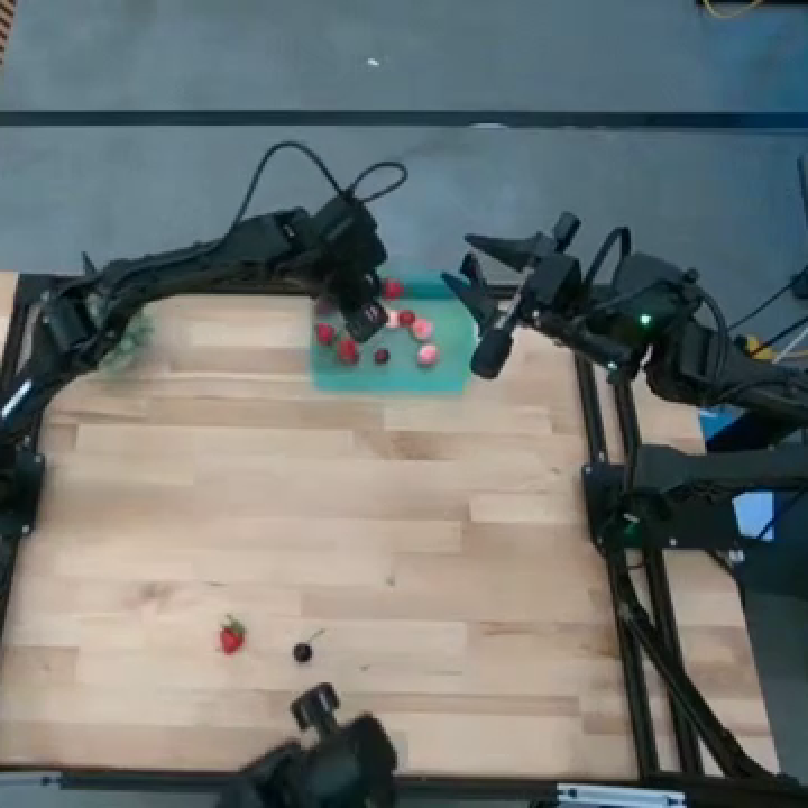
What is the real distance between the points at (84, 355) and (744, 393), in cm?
67.4
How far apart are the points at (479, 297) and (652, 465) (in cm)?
36.8
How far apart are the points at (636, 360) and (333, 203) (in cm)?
38.3
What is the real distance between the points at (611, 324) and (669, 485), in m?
0.33
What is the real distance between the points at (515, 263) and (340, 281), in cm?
25.4
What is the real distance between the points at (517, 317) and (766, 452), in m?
0.35
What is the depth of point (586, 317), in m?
0.70
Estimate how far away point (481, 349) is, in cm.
71.2
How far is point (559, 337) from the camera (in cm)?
72.4
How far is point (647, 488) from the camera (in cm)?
90.3
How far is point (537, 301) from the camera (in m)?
0.66
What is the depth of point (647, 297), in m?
0.62
